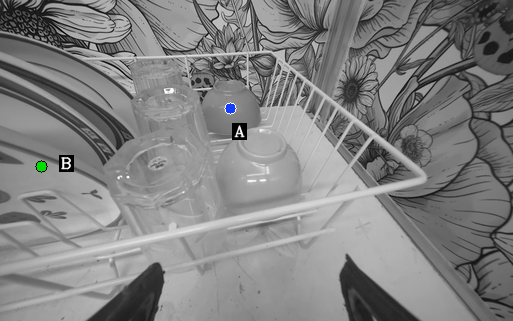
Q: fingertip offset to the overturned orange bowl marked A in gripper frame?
left by 3.0 cm; up by 3.8 cm; forward by 24.5 cm
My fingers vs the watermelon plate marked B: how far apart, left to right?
left by 14.4 cm
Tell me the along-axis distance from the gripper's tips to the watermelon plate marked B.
5.2 cm
